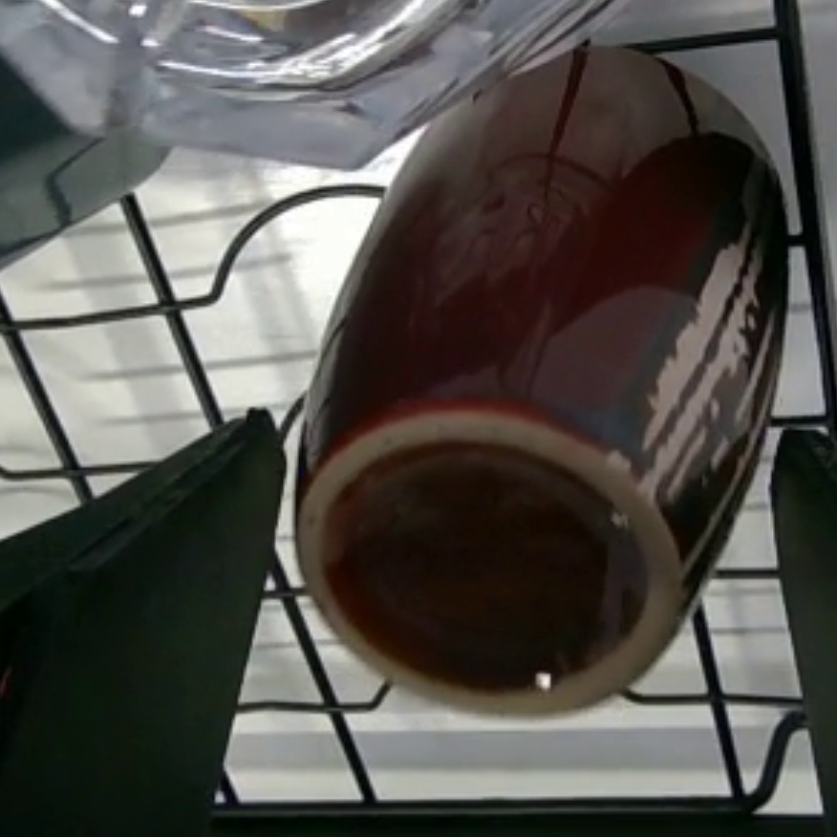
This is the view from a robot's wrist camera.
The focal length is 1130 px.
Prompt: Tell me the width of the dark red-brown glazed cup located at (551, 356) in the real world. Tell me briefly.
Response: Width-wise, the dark red-brown glazed cup located at (551, 356) comes in at 0.052 meters.

